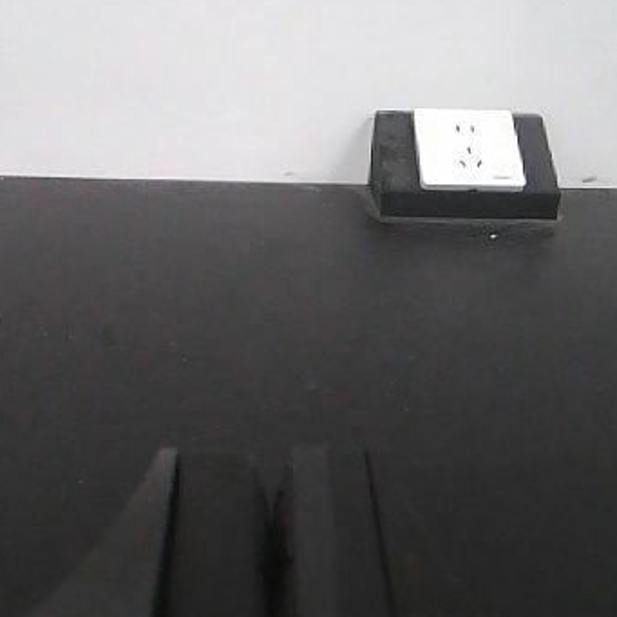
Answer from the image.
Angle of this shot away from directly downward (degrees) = 64
